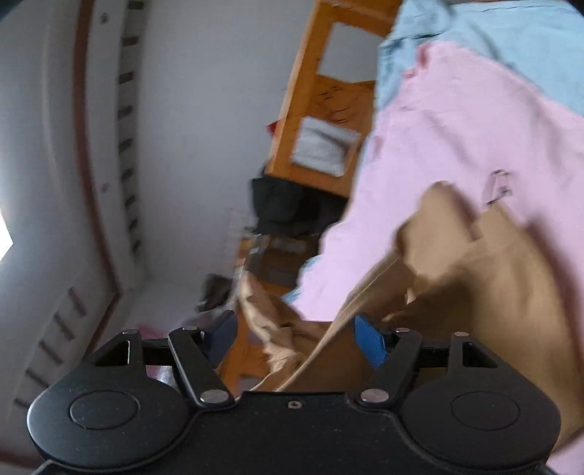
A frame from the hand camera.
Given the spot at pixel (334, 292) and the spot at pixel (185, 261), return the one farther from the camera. The spot at pixel (185, 261).
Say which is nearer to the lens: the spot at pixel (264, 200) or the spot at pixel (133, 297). The spot at pixel (264, 200).
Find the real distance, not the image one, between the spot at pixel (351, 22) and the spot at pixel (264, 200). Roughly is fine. 0.8m.
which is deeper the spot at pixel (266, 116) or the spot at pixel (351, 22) The spot at pixel (266, 116).
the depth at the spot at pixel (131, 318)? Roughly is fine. 3.1m.
